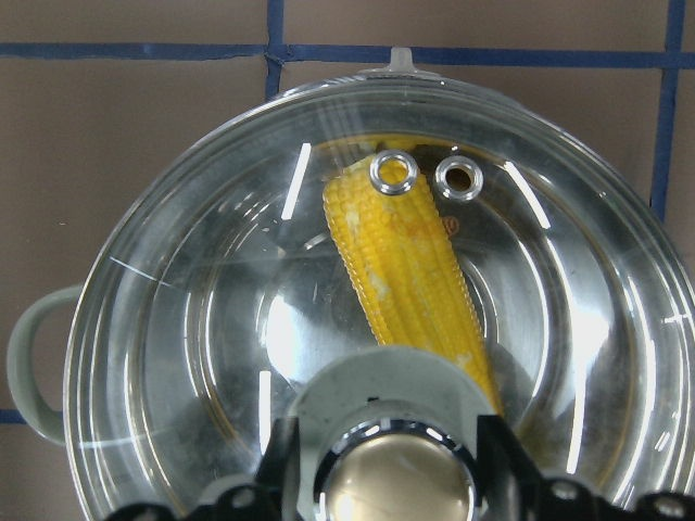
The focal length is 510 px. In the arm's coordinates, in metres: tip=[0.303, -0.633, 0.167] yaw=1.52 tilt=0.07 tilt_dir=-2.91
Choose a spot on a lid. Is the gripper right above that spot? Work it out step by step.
Lid: pixel (220, 299)
Going straight down, the gripper lands at: (386, 442)
Gap right in the picture: about -0.081 m
Gap up in the picture: about 0.034 m
Picture right, in the arm's axes = (cos(yaw), sin(yaw)) = (cos(1.52), sin(1.52)) = (0.051, 0.999)
Picture up, in the arm's axes = (-sin(yaw), cos(yaw)) = (-0.999, 0.051)
Move = gap right * picture right + gap up * picture up = -0.081 * (0.051, 0.999) + 0.034 * (-0.999, 0.051) = (-0.038, -0.079) m
Goal = tip + move = (0.303, -0.633) + (-0.038, -0.079) = (0.265, -0.712) m
Distance to move = sqrt((-0.038)^2 + (-0.079)^2) = 0.088 m
Lined up (within 0.02 m)? 0.088 >= 0.02, so no
